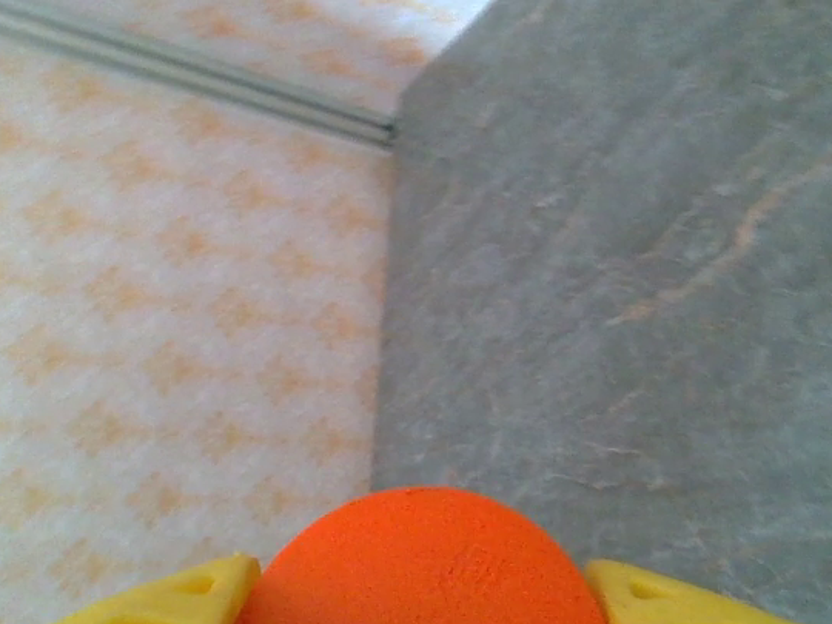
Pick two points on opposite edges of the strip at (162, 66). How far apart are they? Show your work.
Real span ~ 4.0 cm
Opposite edges: (158, 80), (169, 45)
Span in the image = sqrt((169 - 158)**2 + (80 - 45)**2) = 37 px
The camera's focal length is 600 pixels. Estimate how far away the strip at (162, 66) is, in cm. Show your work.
Depth = focal length * real span / span in the image = 600 * 4.0 / 37 = 64.9 cm
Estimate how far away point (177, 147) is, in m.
0.677
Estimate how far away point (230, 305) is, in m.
0.697
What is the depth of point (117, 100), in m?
0.649
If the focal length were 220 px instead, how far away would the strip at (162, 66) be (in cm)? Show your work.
Depth = focal length * real span / span in the image = 220 * 4.0 / 37 = 23.8 cm
